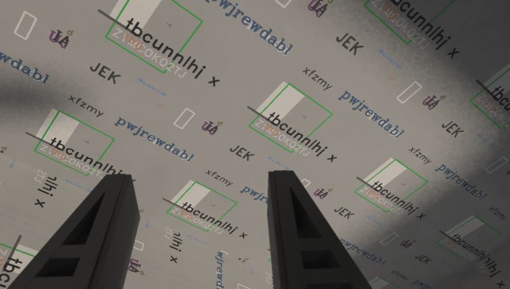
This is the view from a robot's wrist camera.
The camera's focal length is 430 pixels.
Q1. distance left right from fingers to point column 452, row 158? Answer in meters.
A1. right 0.094 m

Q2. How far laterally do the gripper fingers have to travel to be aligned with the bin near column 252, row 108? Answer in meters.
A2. right 0.015 m

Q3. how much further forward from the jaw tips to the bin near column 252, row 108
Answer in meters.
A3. about 0.044 m

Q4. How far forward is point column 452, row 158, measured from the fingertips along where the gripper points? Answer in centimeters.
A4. about 4.6 cm

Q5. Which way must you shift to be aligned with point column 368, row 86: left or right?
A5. right

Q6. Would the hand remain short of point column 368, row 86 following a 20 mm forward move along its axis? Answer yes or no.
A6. yes

